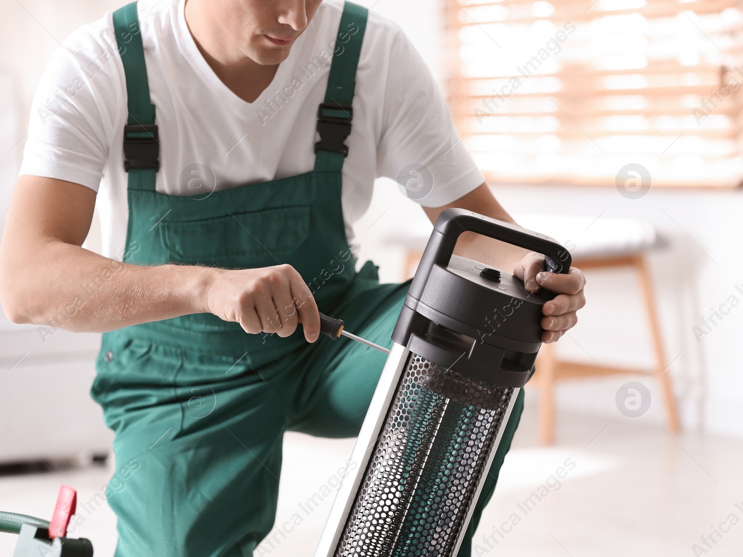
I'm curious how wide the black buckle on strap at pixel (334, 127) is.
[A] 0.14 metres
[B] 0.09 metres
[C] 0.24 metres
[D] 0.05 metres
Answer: [D] 0.05 metres
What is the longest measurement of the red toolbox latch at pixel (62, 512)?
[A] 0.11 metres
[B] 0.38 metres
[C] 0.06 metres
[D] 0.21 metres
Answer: [C] 0.06 metres
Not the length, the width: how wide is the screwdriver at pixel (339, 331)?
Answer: 0.02 metres.
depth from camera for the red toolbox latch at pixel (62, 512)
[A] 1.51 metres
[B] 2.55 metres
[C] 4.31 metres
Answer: [A] 1.51 metres
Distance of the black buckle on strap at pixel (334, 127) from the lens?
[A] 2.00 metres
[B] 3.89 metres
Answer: [A] 2.00 metres
